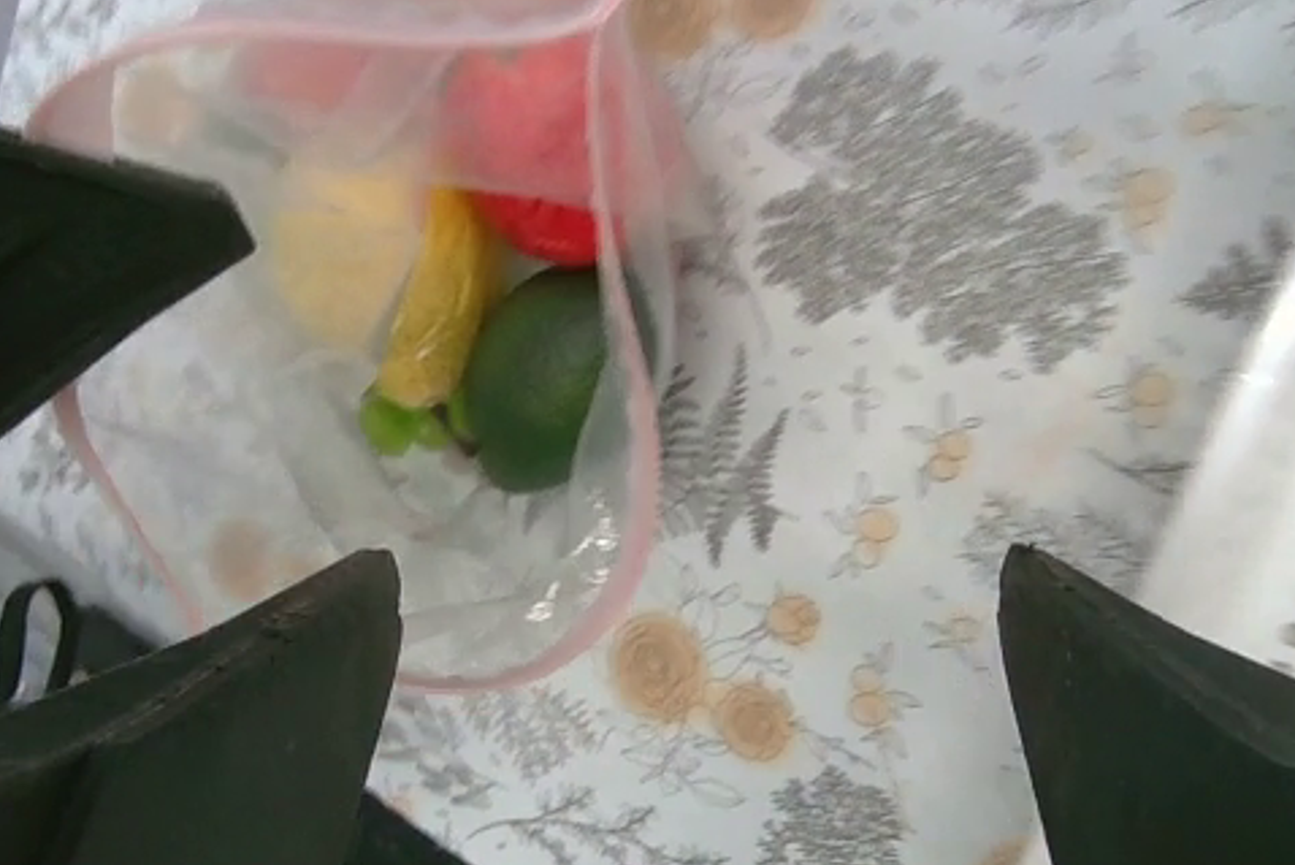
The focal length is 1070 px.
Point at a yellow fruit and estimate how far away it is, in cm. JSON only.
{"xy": [451, 286], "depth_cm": 32.6}
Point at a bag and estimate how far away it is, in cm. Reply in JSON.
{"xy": [415, 128], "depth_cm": 32.3}
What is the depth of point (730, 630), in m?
0.37
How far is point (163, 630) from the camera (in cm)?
50.3
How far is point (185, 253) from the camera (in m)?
0.20
